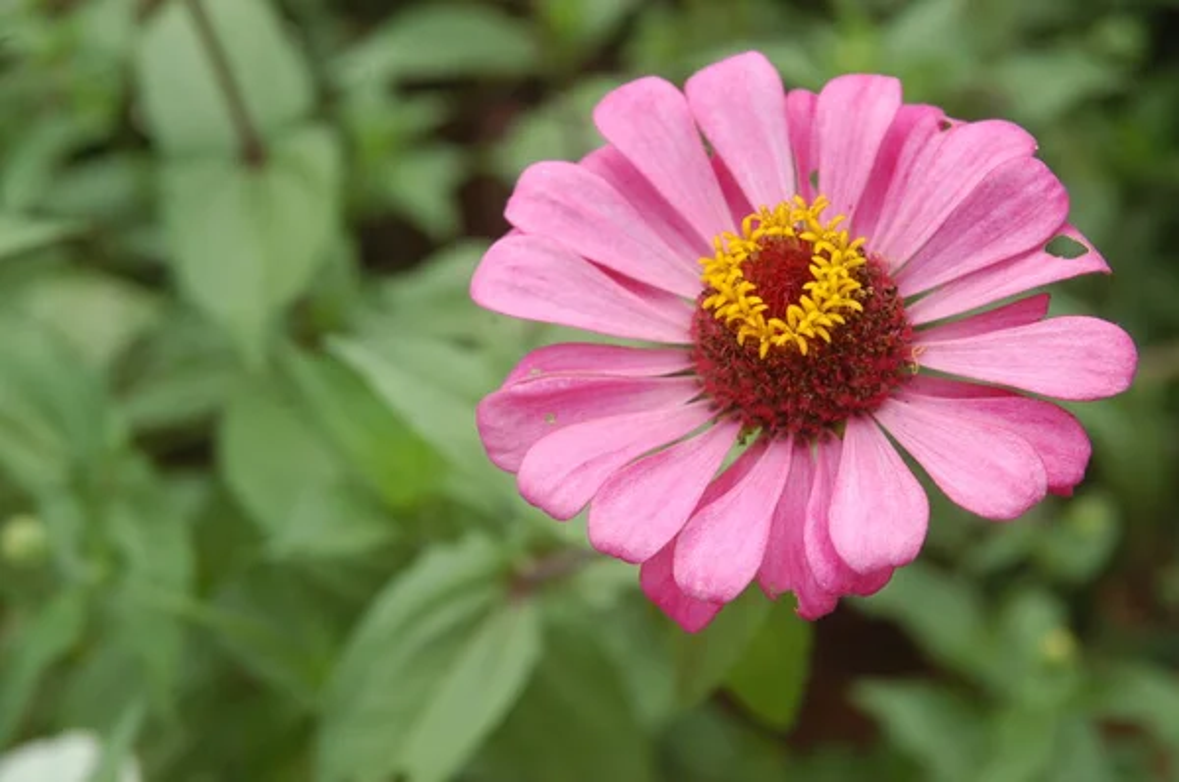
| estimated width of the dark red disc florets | 2.1 cm |
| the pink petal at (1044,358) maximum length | 1.9 cm |
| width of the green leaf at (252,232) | 2.8 cm |
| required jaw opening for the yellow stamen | 1.7 cm |
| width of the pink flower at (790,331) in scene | 6.1 cm |
